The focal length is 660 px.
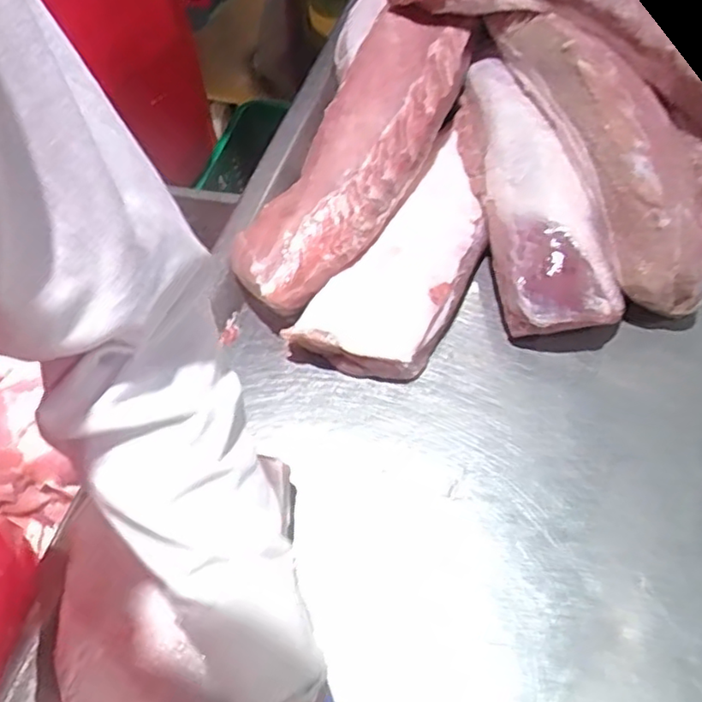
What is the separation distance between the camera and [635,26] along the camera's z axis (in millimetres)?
608

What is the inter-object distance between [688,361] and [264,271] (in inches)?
15.41

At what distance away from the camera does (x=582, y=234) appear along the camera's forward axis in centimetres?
58.8

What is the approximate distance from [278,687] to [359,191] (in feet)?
1.427

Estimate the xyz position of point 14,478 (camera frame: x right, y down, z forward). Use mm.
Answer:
(-352, 133, 695)

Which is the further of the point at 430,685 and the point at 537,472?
the point at 537,472

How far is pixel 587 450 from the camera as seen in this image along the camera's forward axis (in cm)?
55.2

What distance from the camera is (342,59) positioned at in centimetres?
80.9

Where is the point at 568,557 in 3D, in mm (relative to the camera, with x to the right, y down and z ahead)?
(164, 155, 500)

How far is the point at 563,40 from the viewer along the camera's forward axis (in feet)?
2.119

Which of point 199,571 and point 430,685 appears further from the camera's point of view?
point 430,685

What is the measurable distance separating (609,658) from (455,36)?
60.8cm

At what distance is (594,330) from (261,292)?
299mm

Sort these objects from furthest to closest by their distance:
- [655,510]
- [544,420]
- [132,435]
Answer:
1. [544,420]
2. [655,510]
3. [132,435]

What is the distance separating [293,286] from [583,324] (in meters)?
0.259

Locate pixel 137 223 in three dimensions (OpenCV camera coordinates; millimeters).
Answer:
(-88, -53, 275)

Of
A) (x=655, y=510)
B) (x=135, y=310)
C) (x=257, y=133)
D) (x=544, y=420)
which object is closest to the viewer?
(x=135, y=310)

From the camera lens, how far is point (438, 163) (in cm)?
69.4

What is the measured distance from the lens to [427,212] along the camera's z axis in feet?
2.131

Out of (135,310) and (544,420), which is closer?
(135,310)

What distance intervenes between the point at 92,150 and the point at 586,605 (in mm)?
437

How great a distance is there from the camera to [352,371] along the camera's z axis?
0.595 m

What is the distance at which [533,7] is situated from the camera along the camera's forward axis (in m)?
0.664
